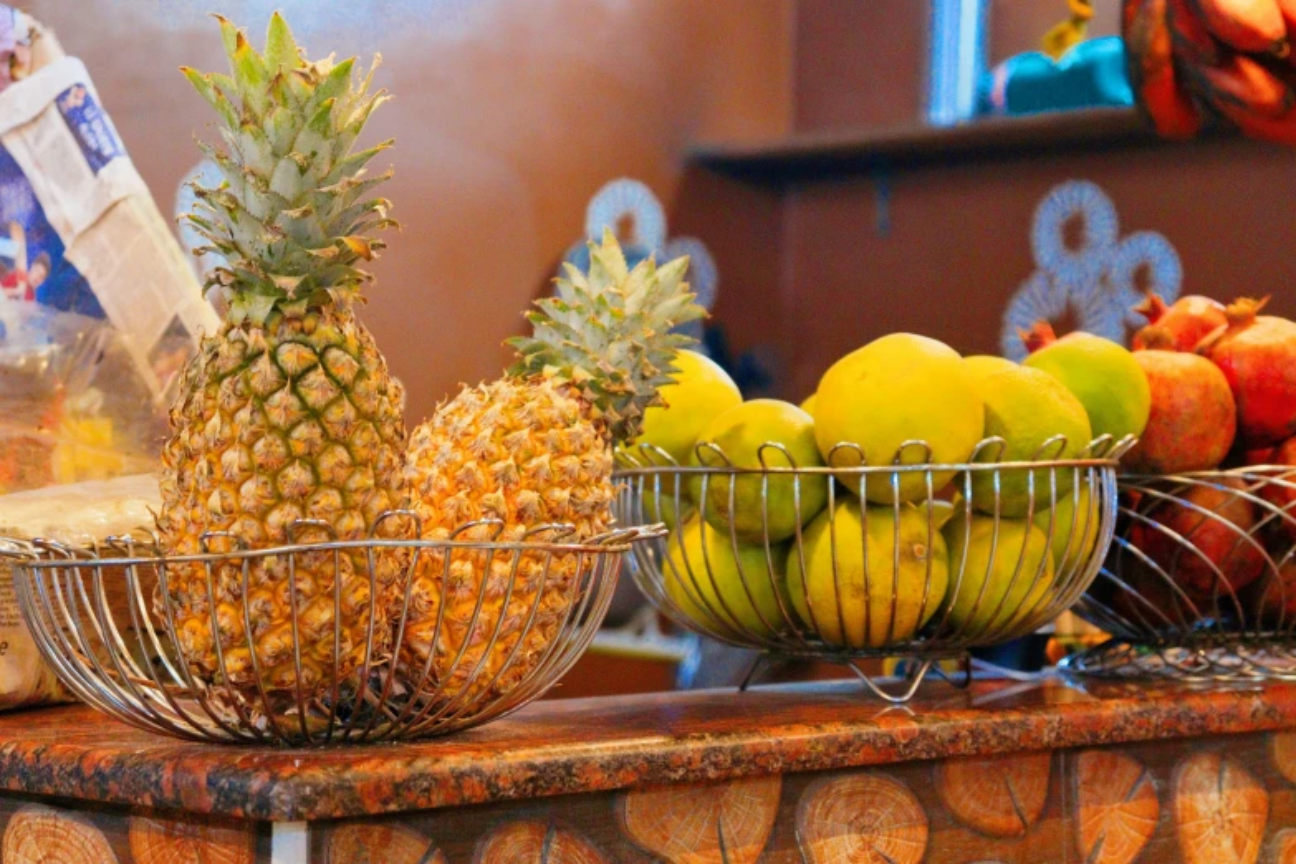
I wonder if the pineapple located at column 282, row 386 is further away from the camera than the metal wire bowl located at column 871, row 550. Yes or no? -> No
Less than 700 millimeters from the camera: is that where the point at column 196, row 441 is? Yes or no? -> No
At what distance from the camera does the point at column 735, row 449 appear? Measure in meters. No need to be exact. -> 1.19 meters or so.
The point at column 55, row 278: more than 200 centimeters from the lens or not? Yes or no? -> No
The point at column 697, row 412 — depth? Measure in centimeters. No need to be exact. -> Roughly 125 centimeters from the viewpoint.
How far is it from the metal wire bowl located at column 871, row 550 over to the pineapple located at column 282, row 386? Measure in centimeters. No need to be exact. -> Estimated: 34 centimeters.
